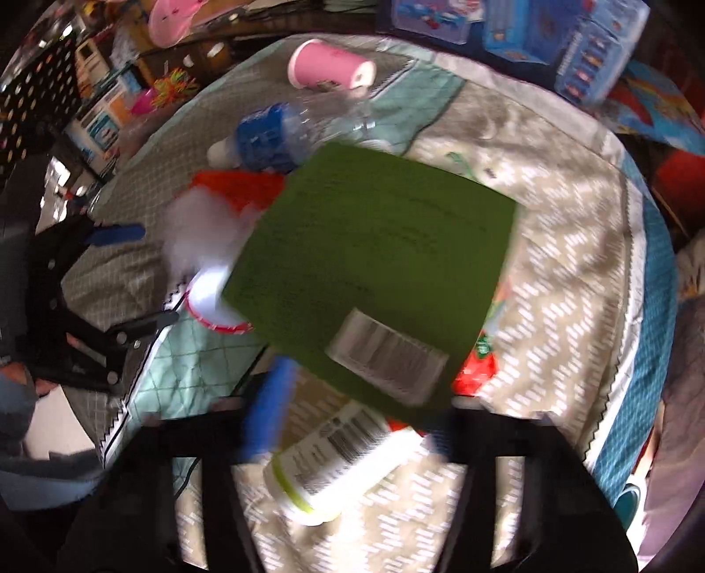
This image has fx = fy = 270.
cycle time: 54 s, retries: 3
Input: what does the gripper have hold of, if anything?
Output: a flat green object with a barcode sticker
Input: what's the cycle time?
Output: The cycle time is 54 s.
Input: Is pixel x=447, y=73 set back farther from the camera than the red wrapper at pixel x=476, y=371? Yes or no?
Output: yes
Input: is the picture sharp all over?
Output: no, some motion blur, especially in the foreground
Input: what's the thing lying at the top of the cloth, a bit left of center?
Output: It's a pink cup lying on its side.
